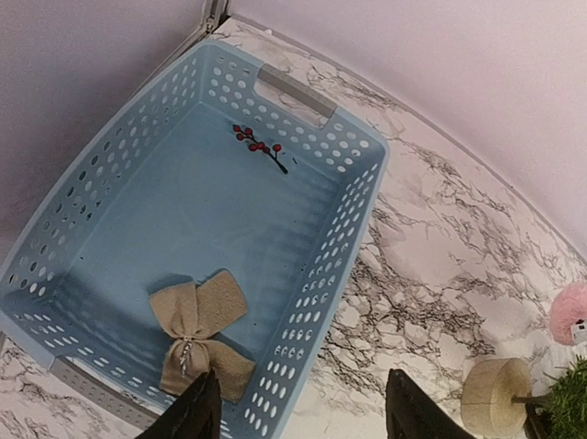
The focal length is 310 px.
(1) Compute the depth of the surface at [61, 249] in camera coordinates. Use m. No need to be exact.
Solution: 0.20 m
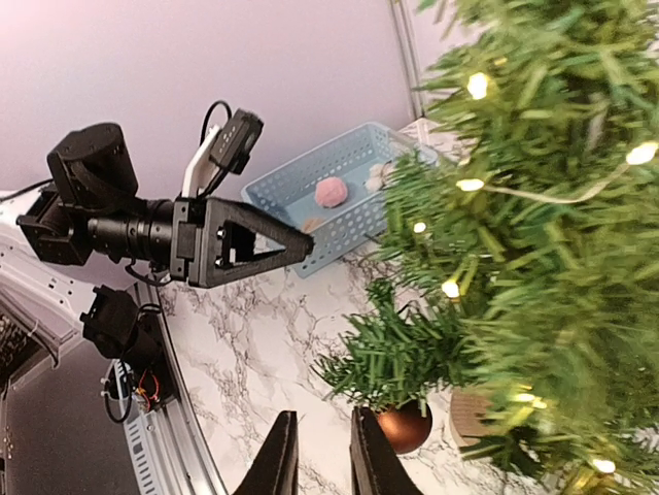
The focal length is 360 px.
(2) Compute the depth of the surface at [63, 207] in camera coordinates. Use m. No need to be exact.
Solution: 0.26 m
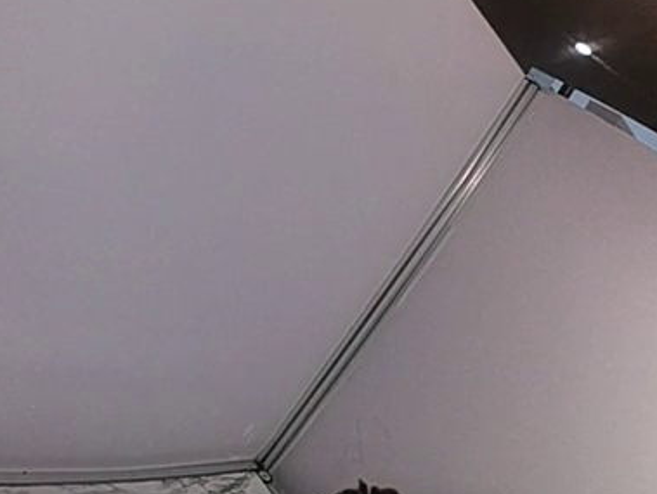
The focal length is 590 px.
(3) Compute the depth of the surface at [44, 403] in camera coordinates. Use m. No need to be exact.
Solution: 0.74 m
